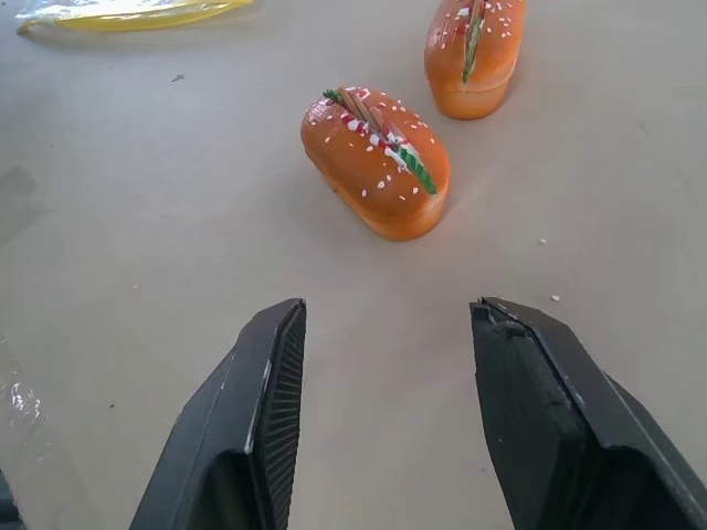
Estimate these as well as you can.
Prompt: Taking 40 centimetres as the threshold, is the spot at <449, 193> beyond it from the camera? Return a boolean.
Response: False

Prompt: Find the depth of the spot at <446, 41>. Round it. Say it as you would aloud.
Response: Twenty-two centimetres

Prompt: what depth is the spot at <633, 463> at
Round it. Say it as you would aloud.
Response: Six centimetres

